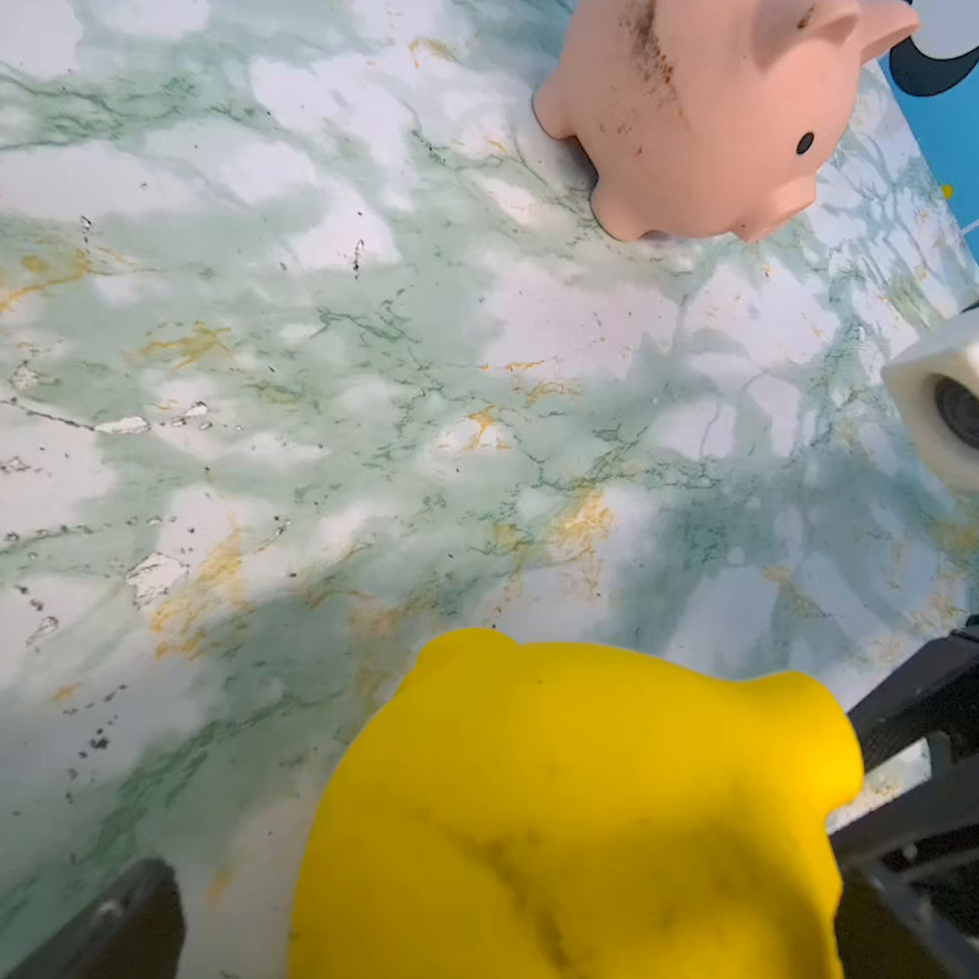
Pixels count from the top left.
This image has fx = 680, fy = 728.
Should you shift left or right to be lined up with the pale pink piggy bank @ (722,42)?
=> I'm going with right.
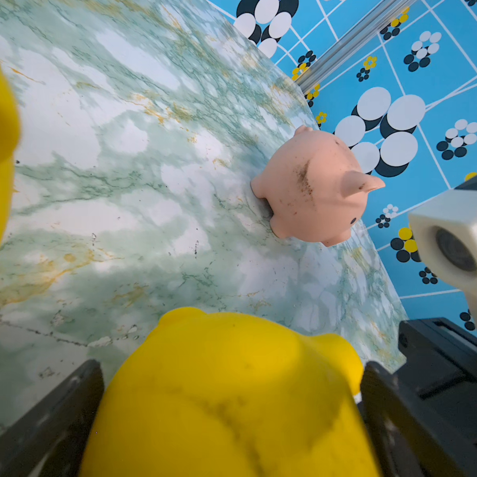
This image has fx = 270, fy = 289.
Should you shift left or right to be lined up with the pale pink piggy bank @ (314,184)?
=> I'm going with right.
